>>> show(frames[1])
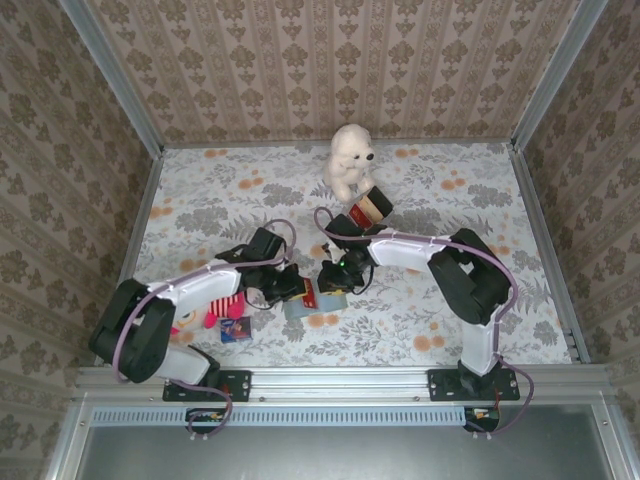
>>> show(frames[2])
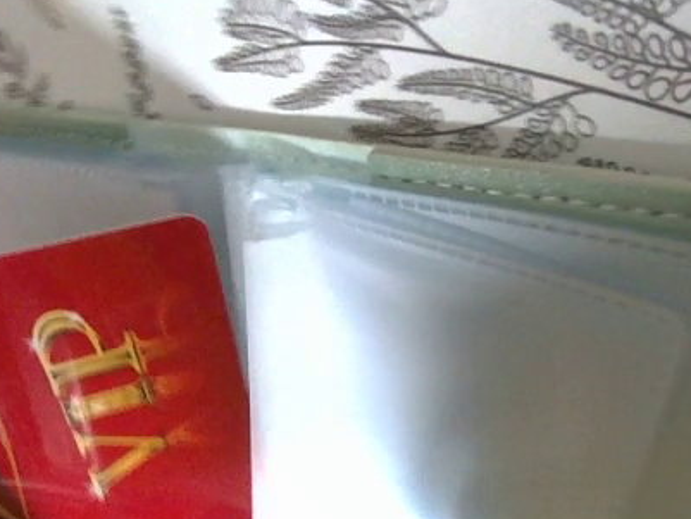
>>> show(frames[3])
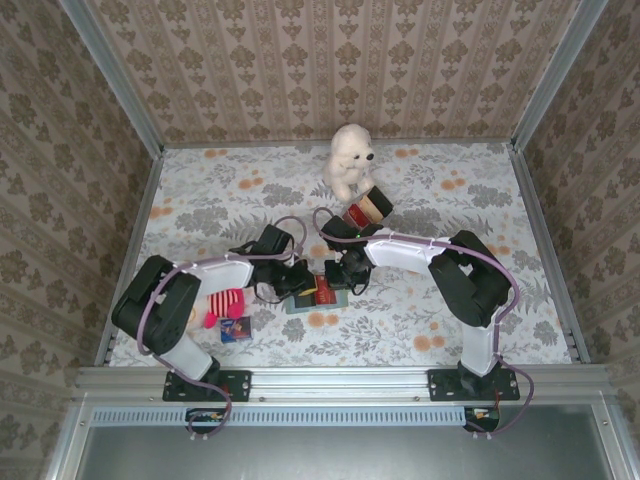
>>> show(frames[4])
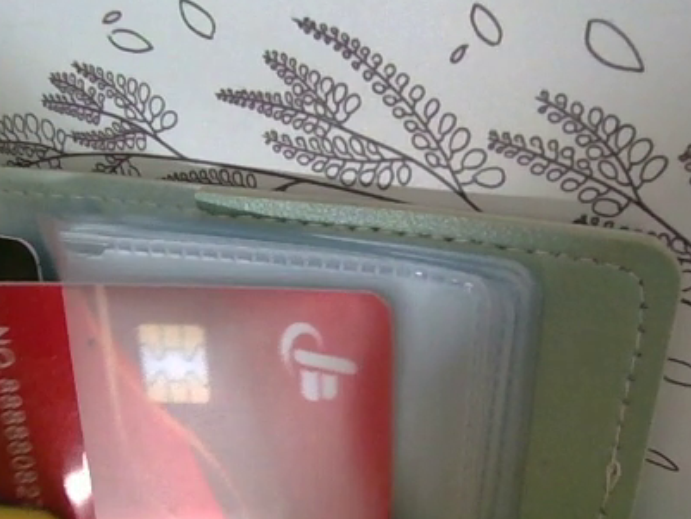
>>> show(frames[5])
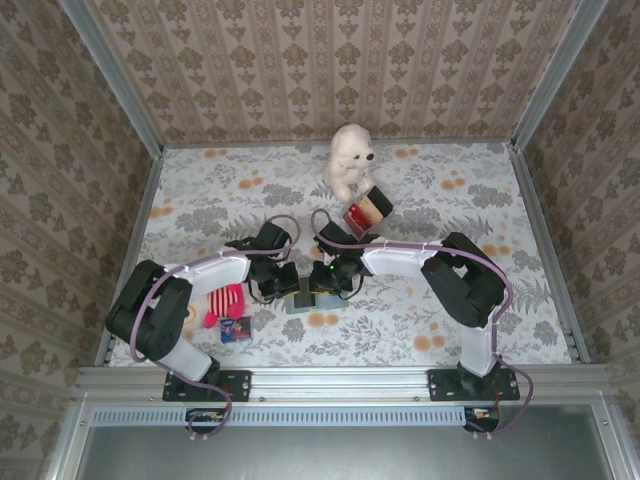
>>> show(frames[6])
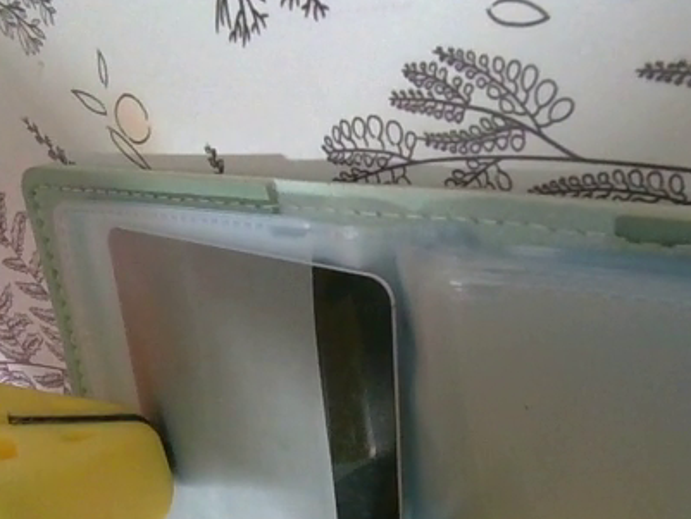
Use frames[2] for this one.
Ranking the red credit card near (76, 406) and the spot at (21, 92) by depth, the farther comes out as the spot at (21, 92).
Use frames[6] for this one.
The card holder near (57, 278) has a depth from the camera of 13.2 centimeters.
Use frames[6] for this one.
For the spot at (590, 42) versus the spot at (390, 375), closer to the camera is the spot at (590, 42).
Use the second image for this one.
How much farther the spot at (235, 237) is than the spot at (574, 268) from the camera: 2.4 centimeters.
